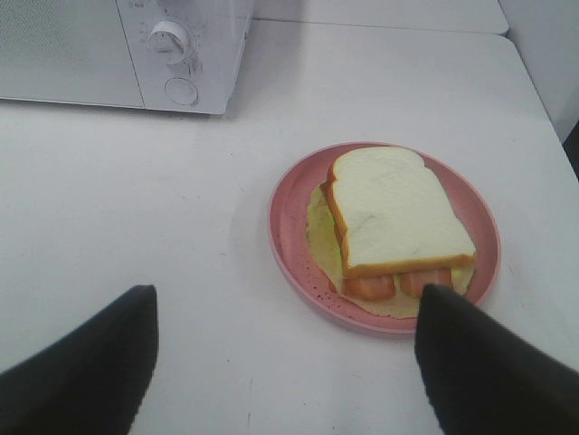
[INFO] direct distance the surface at (x=256, y=195)–the round pink plate at (x=289, y=238) (cm): 6.9
[INFO] camera-to-round pink plate at (x=289, y=238) distance (cm): 42.2
[INFO] the surface at (x=256, y=195) depth value (cm): 46.5
[INFO] the surface at (x=201, y=179) depth (cm): 47.7
[INFO] camera range to the surface at (x=2, y=33) (cm): 46.0
[INFO] the surface at (x=366, y=241) camera depth (cm): 36.9
[INFO] the surface at (x=506, y=100) depth from viewpoint (cm): 58.5
